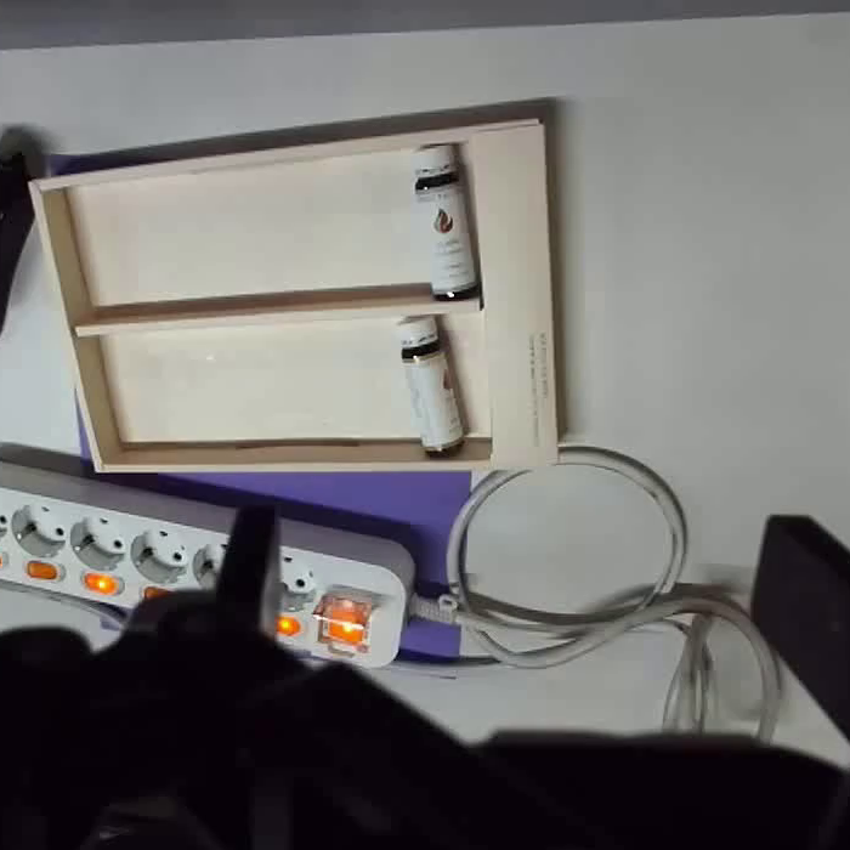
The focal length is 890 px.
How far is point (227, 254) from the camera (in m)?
0.524
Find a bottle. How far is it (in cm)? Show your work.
Pixel: (441, 196)
Opposite edges: (430, 146), (455, 299)
Apparent span = sqrt((455 - 430)**2 + (299 - 146)**2) = 155 px
True span ~ 8.0 cm
Distance from the camera = focal length * true span / apparent span = 890 * 8.0 / 155 = 45.9 cm
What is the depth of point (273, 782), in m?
0.095
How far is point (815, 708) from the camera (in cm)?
55.2
